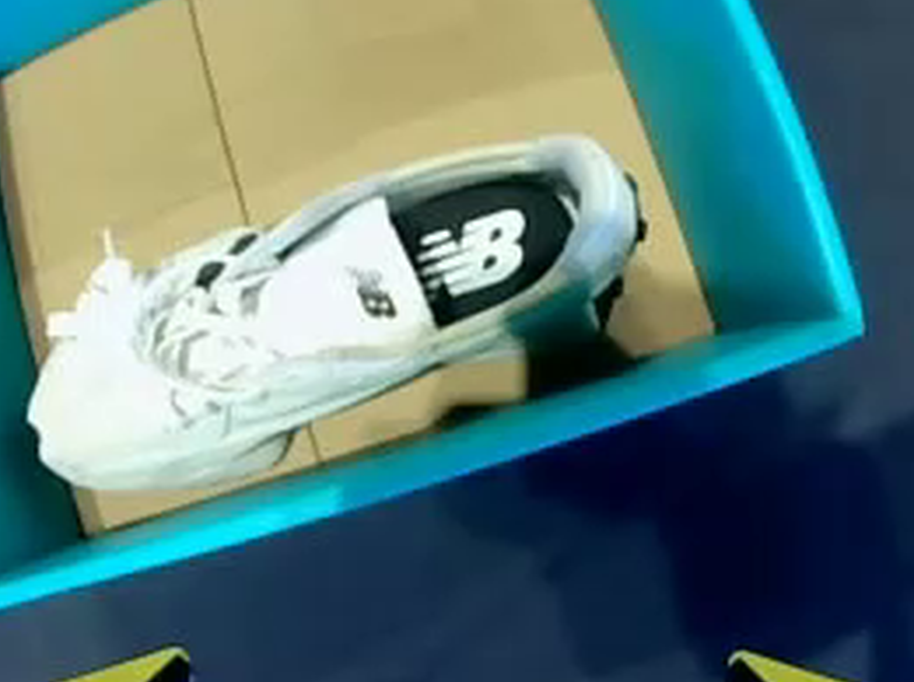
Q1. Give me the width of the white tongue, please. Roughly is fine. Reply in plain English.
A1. The true width of the white tongue is 45 mm.

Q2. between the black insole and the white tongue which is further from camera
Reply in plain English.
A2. Out of the black insole and the white tongue, the one further from the camera is the black insole.

